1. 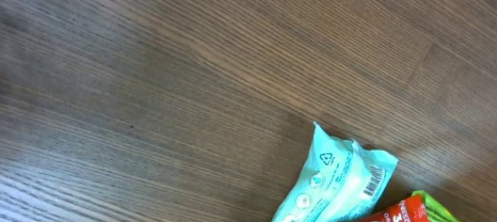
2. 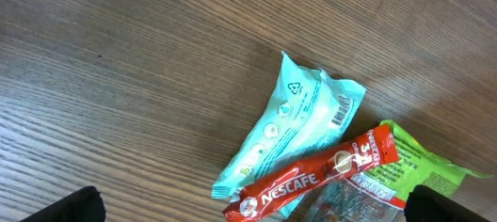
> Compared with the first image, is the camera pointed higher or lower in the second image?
lower
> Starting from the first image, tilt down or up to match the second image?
down
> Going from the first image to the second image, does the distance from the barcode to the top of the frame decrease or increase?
decrease
